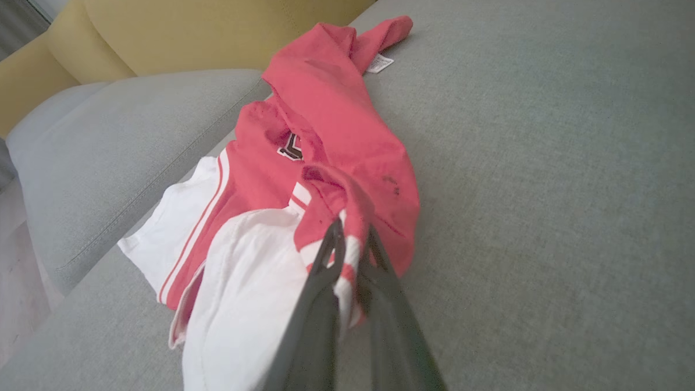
Point 97,208 and the garment at 328,117 differ in depth, and the closer of them is the garment at 328,117.
Between point 535,147 and the garment at 328,117, the distance is 14.4 centimetres.
The depth at point 535,147 is 18.9 centimetres.
